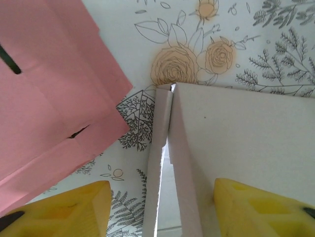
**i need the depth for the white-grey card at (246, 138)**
12.6 centimetres

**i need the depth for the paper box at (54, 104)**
11.2 centimetres

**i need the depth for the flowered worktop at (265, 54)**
17.3 centimetres

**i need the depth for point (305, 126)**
15.2 centimetres

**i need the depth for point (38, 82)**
10.6 centimetres

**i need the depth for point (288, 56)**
18.2 centimetres

